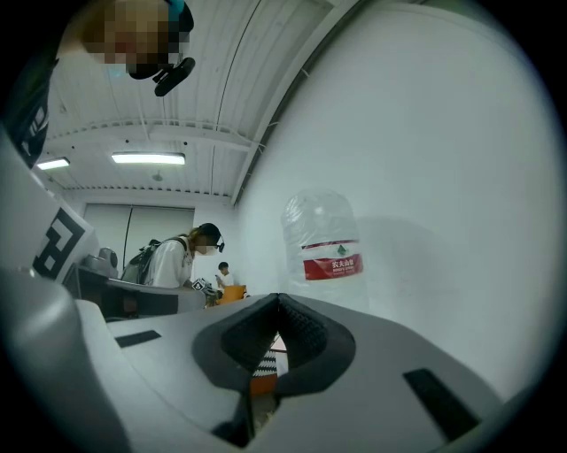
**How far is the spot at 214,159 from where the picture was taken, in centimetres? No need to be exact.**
about 202 cm

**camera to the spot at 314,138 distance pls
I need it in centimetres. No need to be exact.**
about 80 cm

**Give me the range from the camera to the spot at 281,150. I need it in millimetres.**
about 1246 mm

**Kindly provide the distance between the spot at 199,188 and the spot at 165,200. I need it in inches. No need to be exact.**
about 37 in

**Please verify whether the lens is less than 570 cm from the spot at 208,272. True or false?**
true

